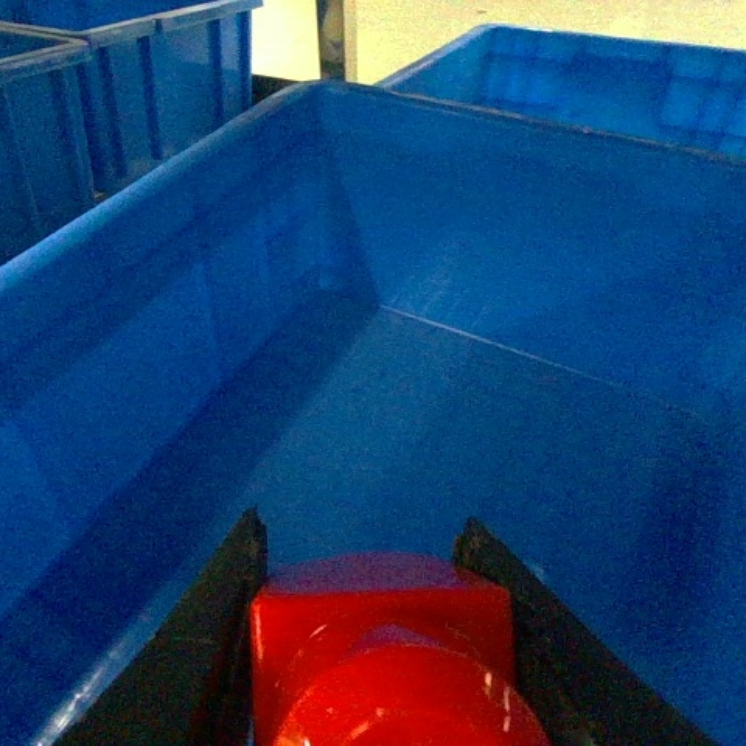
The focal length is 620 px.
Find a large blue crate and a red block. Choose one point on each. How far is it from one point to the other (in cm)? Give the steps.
Large blue crate: pixel (383, 317), depth ≈ 47.7 cm
Red block: pixel (383, 648), depth ≈ 6.8 cm
Gap across the image ≈ 10.0 cm
Depth gap = 47.7 - 6.8 = 40.9 cm
Straight-line distance = sqrt(gap across the image^2 + depth gap^2) = sqrt(10.0^2 + 40.9^2) = 42.1 cm
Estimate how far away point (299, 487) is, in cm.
37.4
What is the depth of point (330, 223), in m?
0.453
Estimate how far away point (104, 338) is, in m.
0.300
